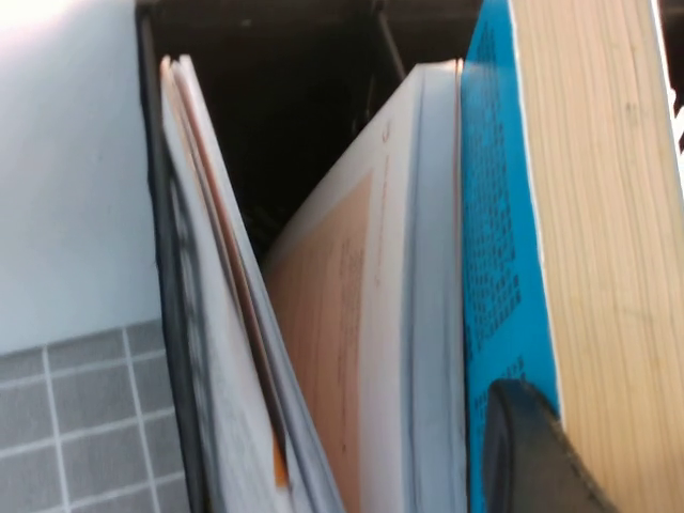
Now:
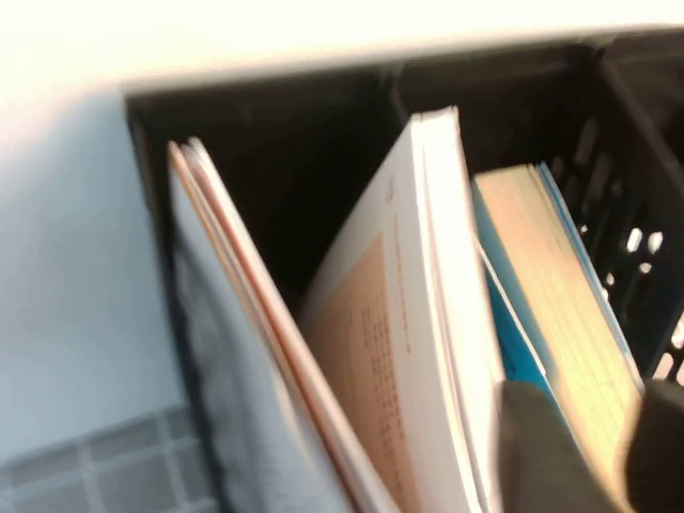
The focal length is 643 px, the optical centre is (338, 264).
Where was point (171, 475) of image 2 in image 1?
[133, 385]
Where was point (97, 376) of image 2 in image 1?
[69, 281]
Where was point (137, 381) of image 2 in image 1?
[107, 291]
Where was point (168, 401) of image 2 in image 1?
[138, 317]
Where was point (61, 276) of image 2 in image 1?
[47, 170]
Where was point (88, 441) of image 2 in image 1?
[54, 348]
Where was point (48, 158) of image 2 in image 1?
[51, 45]
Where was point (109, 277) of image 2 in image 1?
[94, 178]
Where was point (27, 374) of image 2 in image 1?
[1, 270]
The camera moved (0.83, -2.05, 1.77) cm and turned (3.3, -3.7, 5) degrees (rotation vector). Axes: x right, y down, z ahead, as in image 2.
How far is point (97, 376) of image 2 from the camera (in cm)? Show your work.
In image 1: (69, 281)
Lens distortion: small
With the camera's turn undone = (69, 281) rotated by (-3.3, 3.7, -5) degrees = (120, 338)
Parallax in y = 338 - 376 = -38 px
Pixels from centre = 338 - 264 = 74 px
Depth = (focal length · move down - pixels from centre · move ahead) / parallax = (643 · (-2.05) - 74 · 1.77) / (-38) = (-1318.15 - 130.98) / (-38) = -1449.13 / (-38) = 38.1 cm
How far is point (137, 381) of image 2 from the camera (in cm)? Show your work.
In image 1: (107, 291)
Lens distortion: small
With the camera's turn undone = (107, 291) rotated by (-3.3, 3.7, -5) degrees = (157, 345)
Parallax in y = 345 - 381 = -36 px
Pixels from centre = 345 - 264 = 81 px
Depth = (focal length · move down - pixels from centre · move ahead) / parallax = (643 · (-2.05) - 81 · 1.77) / (-36) = (-1318.15 - 143.37) / (-36) = -1461.52 / (-36) = 40.6 cm
